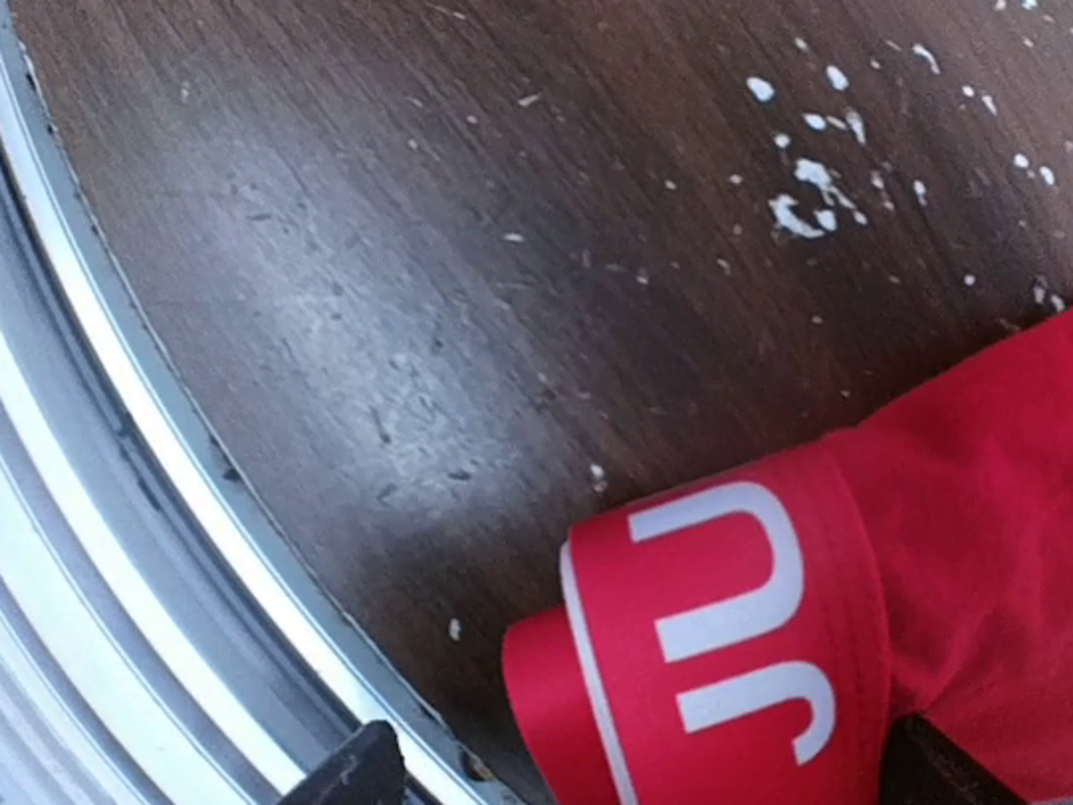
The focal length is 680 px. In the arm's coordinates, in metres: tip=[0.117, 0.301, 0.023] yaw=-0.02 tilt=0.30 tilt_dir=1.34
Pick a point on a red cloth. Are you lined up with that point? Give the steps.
Red cloth: pixel (1028, 544)
Going straight down, the gripper lands at: (644, 764)
Gap right in the image ~ 0.053 m
Gap up in the image ~ 0.035 m
Image right, in the arm's axes = (cos(yaw), sin(yaw)) = (cos(-0.02), sin(-0.02)) = (1.000, -0.020)
Image up, in the arm's axes = (-sin(yaw), cos(yaw)) = (0.020, 1.000)
Move = gap right * image right + gap up * image up = 0.053 * (1.000, -0.020) + 0.035 * (0.020, 1.000) = (0.054, 0.034) m
Target = tip + move = (0.117, 0.301) + (0.054, 0.034) = (0.171, 0.335) m
Distance to move = sqrt(0.054**2 + 0.034**2) = 0.064 m
Lined up (within 0.02 m)? 0.064 >= 0.02, so no
